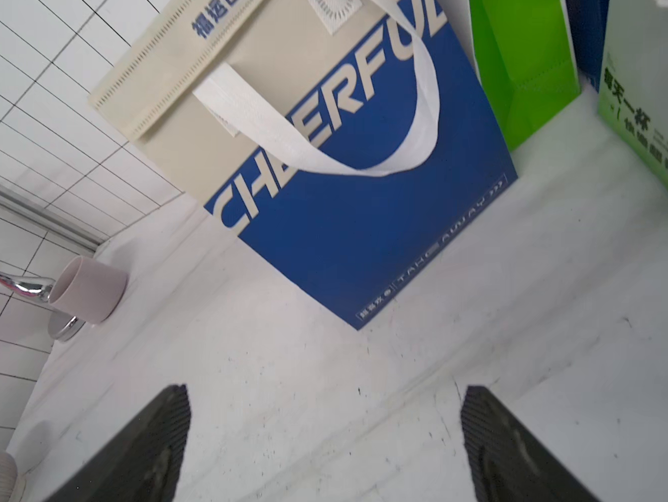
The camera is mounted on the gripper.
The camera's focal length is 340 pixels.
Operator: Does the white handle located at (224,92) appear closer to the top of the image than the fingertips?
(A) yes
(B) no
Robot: A
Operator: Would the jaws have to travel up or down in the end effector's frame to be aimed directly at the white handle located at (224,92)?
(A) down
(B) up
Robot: B
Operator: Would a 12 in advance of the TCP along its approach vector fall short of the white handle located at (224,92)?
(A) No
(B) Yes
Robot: A
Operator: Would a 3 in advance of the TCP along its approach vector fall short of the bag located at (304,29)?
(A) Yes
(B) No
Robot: A
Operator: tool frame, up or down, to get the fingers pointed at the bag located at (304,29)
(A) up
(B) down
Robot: A
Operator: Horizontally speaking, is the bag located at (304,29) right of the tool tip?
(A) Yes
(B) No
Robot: B
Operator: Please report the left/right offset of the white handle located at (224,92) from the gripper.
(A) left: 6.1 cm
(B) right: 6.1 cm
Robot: A
